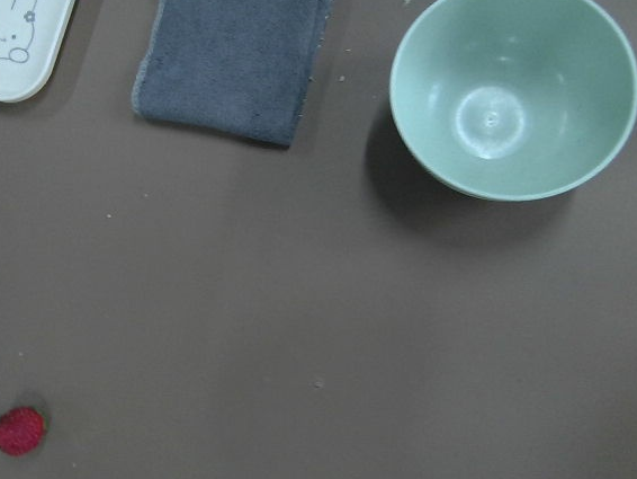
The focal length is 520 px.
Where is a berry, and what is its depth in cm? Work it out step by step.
Pixel: (20, 428)
Opposite edges: (0, 417), (38, 443)
Span in the image = √((38 - 0)² + (443 - 417)²) = 46 px
Actual span ≈ 3.2 cm
Distance from the camera = focal length · actual span / span in the image = 520 · 3.2 / 46 = 36.2 cm
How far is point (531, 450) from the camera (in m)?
0.318
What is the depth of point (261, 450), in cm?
34.3
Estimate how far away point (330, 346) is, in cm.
34.6
